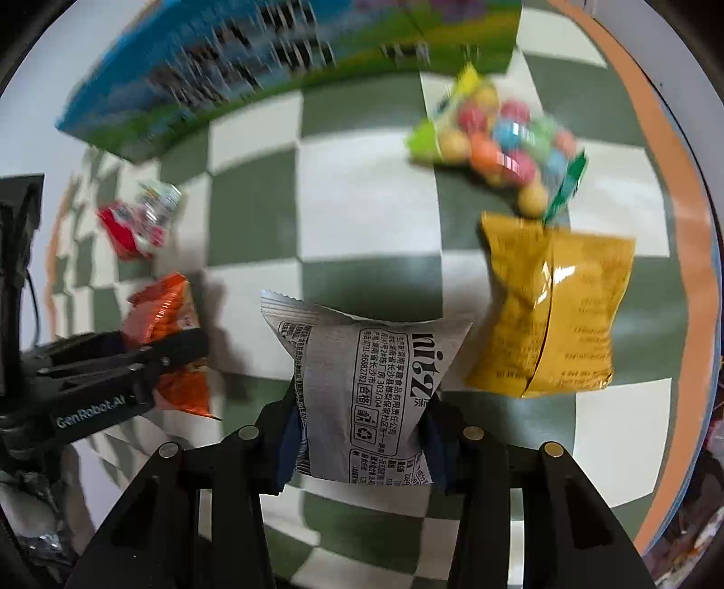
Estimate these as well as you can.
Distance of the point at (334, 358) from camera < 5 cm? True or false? false
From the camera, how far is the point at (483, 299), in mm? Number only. 147
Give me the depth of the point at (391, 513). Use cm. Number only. 16.6
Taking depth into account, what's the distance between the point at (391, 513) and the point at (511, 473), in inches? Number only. 5.9
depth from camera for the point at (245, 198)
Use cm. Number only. 19.1
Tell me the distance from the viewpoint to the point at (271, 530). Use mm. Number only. 200
